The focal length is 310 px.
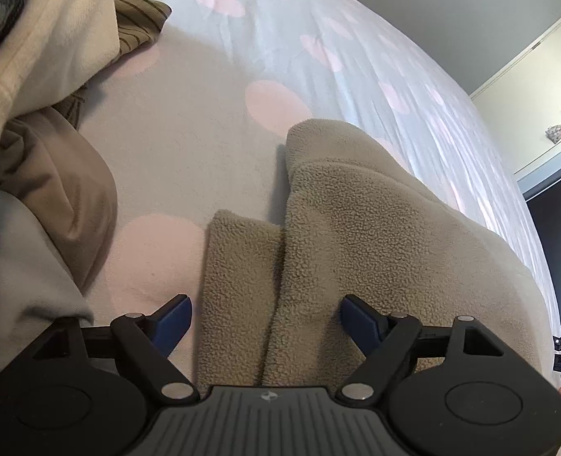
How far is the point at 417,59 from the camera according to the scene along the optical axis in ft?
2.527

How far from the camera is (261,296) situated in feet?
0.487

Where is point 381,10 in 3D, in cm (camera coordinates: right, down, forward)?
(64.0, -134.6, 148.5)

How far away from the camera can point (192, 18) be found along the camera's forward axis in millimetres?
259

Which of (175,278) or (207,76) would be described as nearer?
(175,278)

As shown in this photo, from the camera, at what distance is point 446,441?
0.134 ft

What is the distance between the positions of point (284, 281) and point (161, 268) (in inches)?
2.51

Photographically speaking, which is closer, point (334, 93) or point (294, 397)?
point (294, 397)

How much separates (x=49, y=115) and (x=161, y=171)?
0.253 ft

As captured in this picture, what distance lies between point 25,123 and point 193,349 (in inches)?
5.37

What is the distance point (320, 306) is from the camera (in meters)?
0.144

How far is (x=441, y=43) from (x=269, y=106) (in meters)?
2.174

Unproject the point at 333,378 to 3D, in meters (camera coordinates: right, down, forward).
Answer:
(0.026, 0.072, 0.134)

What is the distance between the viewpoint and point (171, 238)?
0.526ft

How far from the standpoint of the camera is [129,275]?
140mm

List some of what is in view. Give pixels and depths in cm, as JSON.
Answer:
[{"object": "fleece", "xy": [382, 217], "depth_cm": 16.5}]

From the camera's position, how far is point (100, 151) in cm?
15.6

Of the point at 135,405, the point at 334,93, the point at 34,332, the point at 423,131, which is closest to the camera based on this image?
the point at 135,405
